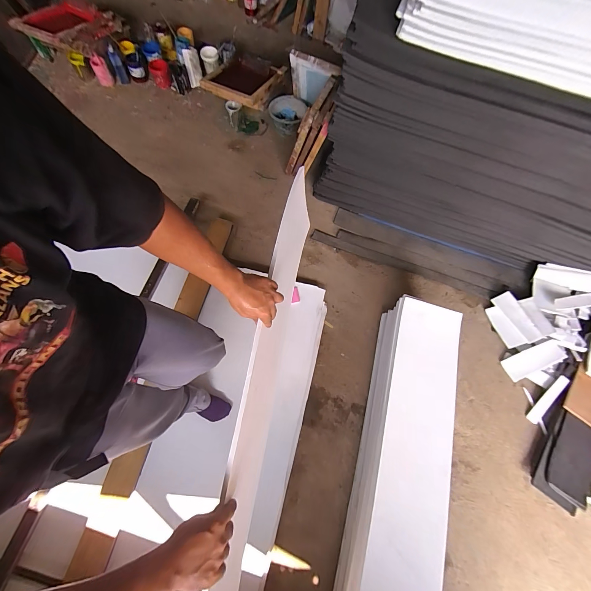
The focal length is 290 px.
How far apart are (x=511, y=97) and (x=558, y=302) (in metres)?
1.059

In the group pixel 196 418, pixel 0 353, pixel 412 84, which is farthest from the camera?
pixel 196 418

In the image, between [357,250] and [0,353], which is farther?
[357,250]

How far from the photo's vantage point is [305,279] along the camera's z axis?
1551 millimetres

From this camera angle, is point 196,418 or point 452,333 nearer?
point 452,333

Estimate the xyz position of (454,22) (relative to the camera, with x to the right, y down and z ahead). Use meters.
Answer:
(0.464, -0.798, 0.839)

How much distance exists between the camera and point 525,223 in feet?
4.447

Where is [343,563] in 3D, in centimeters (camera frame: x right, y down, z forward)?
(18.7, 103.6, 110.8)

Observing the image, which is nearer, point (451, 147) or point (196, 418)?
point (451, 147)

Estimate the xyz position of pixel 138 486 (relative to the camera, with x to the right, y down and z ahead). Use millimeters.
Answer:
(-642, 781, 1175)

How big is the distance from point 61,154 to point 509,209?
1641 mm

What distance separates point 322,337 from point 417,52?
1.199 m

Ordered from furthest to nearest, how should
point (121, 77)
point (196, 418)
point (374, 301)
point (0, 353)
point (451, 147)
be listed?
1. point (121, 77)
2. point (374, 301)
3. point (196, 418)
4. point (451, 147)
5. point (0, 353)

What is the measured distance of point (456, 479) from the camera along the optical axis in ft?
4.215

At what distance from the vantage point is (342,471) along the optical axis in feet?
4.198

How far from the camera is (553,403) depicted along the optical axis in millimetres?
1349

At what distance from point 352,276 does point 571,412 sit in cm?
117.4

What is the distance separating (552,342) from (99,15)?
3.007 metres

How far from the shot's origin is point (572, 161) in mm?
1060

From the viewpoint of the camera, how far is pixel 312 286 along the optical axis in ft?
5.043

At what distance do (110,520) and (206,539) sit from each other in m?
0.997

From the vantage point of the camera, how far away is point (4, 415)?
10.67 inches

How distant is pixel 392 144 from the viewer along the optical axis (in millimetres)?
1298
